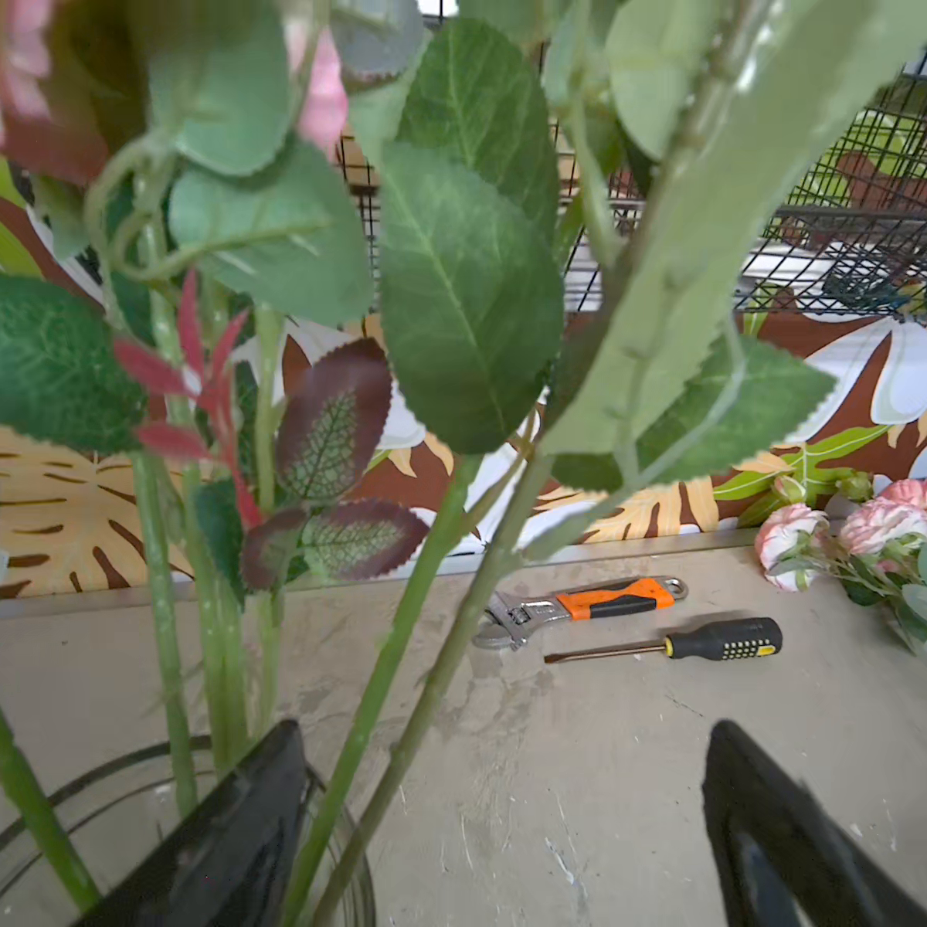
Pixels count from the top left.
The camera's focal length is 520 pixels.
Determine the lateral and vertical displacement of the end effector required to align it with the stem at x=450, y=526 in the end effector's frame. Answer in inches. 0.5 inches left, 1.1 inches up
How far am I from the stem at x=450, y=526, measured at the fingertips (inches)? 1.6 inches
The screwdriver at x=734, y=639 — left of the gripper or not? No
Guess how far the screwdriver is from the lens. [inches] 16.1 inches
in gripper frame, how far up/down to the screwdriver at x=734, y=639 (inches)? 8.5 inches down
